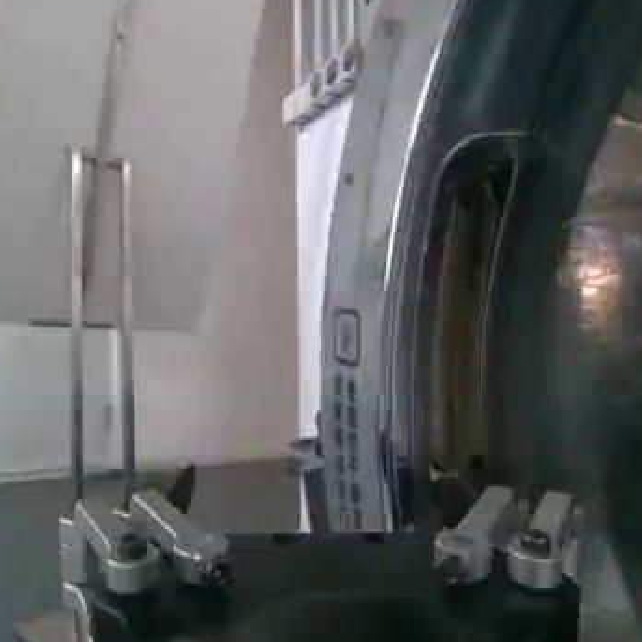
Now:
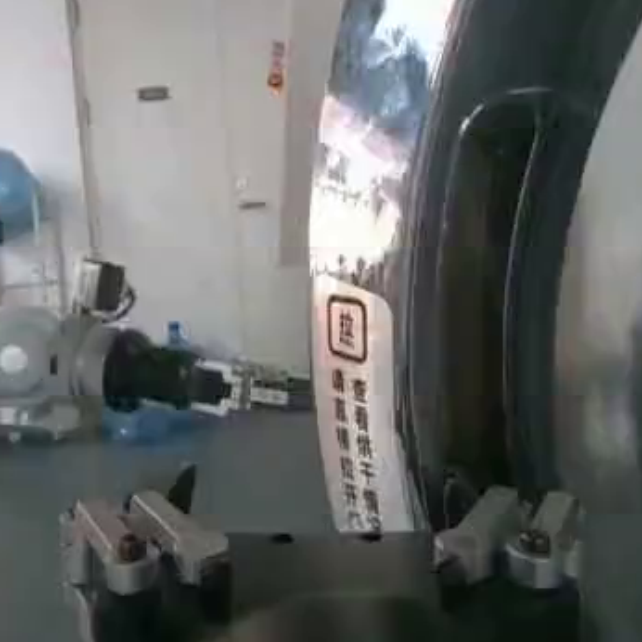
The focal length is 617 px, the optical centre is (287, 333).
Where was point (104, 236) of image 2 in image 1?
out of view
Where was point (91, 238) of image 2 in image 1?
out of view
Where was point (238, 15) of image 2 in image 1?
out of view
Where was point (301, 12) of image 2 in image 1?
[4, 32]
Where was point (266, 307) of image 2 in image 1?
out of view
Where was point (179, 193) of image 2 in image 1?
out of view
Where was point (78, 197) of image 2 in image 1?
out of view
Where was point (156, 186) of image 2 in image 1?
out of view
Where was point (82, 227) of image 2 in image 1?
out of view
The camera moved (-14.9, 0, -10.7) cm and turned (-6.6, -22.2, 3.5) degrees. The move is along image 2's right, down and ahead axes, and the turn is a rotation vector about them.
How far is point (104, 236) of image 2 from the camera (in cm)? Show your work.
Match in image 1: out of view, so can't triangulate
Depth: about 353.9 cm
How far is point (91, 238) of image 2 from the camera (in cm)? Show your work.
Match in image 1: out of view, so can't triangulate
Depth: about 353.4 cm
